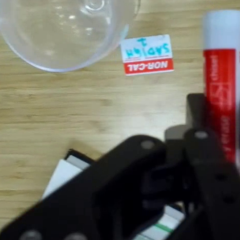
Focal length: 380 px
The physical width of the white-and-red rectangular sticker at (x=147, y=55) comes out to 5.2 centimetres.
